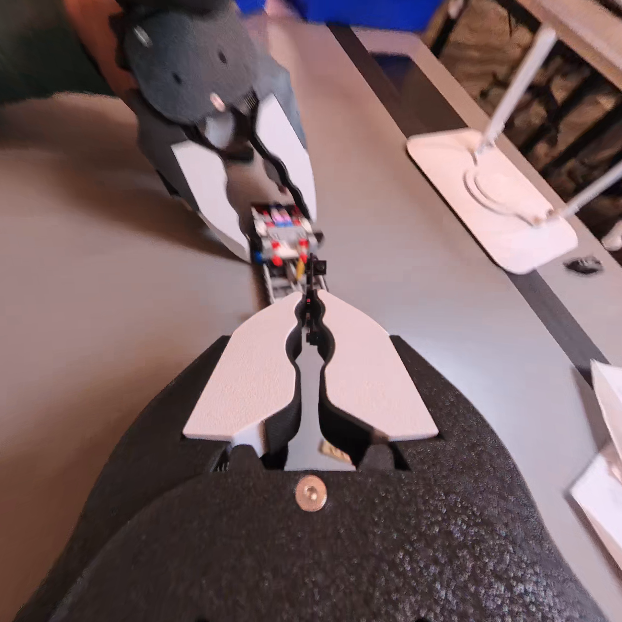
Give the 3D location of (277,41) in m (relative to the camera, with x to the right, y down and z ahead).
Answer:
(-0.051, -0.404, 0.391)

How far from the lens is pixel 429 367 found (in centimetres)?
8.3

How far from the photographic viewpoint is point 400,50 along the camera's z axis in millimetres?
471

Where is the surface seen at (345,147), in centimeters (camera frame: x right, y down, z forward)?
(4.3, -20.3, 32.4)

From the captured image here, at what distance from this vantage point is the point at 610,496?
0.206 metres

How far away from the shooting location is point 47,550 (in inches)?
5.34

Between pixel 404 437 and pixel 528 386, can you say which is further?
pixel 528 386

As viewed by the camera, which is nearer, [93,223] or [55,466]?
[55,466]

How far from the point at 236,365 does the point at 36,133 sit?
325mm

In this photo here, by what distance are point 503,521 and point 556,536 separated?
0.789 feet

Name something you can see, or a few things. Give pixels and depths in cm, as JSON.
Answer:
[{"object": "thin black brick strip", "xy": [311, 303], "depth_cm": 13.0}]

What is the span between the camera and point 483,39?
2625 mm

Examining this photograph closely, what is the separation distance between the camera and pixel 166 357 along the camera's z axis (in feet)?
0.606

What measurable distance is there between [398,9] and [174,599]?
747 mm

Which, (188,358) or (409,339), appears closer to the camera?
(188,358)

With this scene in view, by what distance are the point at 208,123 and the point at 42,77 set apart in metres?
0.127

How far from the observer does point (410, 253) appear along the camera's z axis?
10.87 inches

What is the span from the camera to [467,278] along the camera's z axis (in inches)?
10.98
